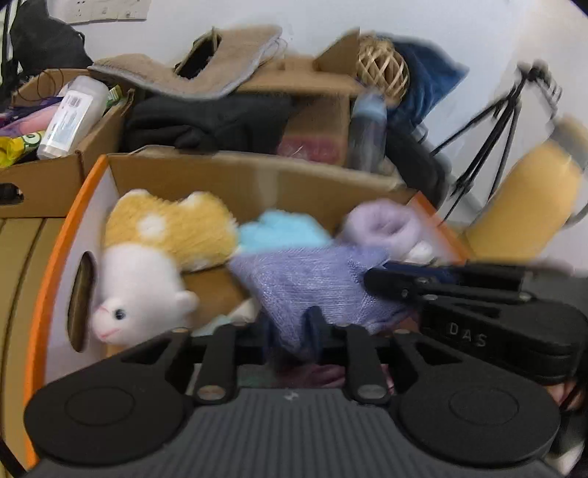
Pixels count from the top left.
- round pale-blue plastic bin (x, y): Can't see any round pale-blue plastic bin
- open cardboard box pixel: column 235, row 176
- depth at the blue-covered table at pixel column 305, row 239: Can't see any blue-covered table
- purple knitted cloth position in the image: column 312, row 283
